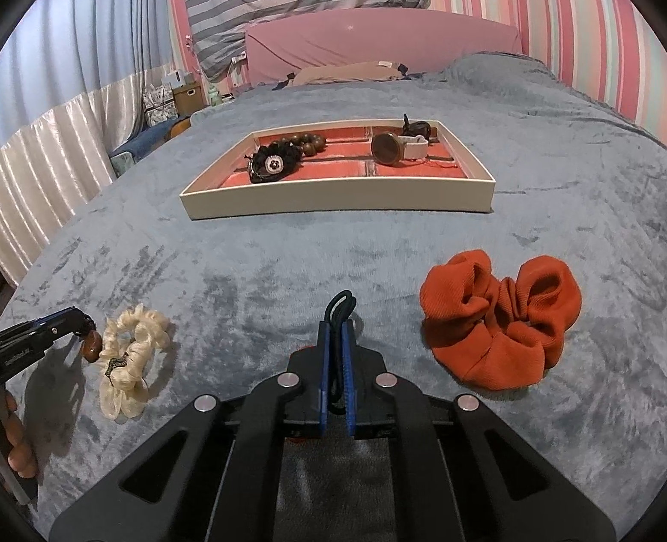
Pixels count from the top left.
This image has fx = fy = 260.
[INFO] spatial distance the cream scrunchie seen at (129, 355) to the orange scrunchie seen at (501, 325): 21.2 cm
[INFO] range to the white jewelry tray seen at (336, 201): 23.8 cm
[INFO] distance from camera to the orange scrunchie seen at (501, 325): 12.3 cm
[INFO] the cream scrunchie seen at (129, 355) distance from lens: 11.4 cm
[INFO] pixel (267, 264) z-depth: 20.1 cm
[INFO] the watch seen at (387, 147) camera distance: 29.6 cm
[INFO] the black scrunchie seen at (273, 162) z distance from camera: 30.7 cm
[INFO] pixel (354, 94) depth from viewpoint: 77.0 cm
